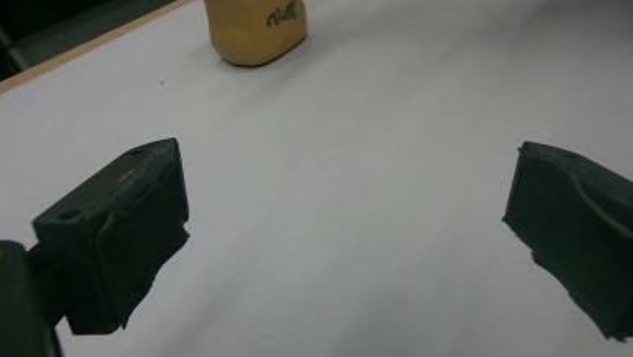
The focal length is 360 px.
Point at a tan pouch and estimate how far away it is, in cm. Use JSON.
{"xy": [254, 15], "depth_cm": 26.8}
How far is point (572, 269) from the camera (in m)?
0.074
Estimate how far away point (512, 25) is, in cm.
29.2
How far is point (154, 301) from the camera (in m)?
0.155
